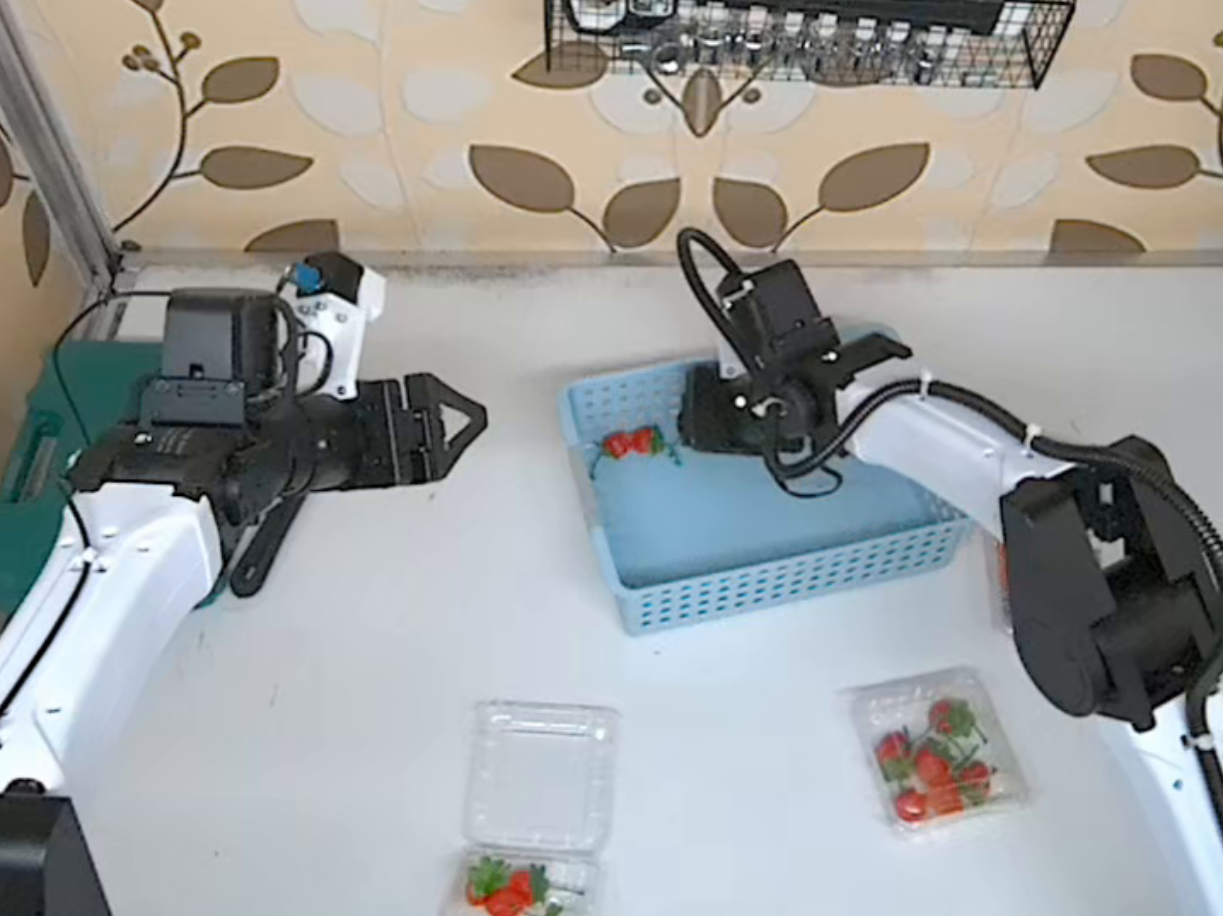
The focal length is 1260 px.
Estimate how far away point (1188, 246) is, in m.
1.26
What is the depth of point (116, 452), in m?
0.61
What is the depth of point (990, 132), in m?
1.16
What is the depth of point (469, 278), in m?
1.24
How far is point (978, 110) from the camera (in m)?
1.15
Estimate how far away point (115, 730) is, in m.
0.52
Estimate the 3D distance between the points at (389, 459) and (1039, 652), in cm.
38.2
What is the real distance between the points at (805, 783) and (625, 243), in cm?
58.4
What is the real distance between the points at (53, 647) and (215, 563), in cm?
11.1
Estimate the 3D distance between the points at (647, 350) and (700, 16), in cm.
28.9
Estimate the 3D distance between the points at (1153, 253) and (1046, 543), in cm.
73.7
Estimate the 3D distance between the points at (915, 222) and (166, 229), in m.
0.75
